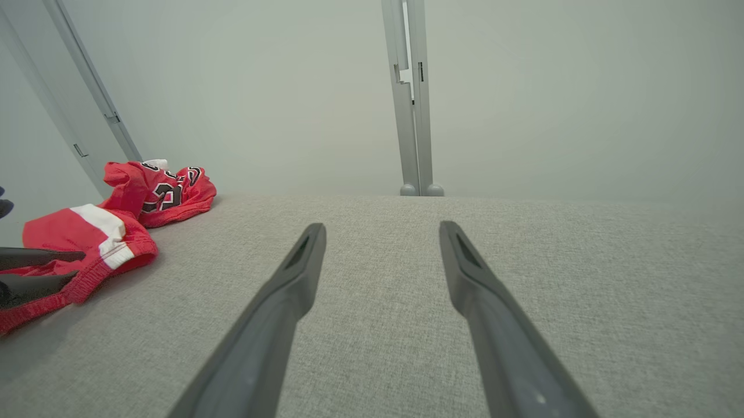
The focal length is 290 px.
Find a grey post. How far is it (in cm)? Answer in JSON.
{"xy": [407, 116], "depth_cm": 61.4}
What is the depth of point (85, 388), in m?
0.190
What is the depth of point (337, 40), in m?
0.582
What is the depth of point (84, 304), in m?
0.273
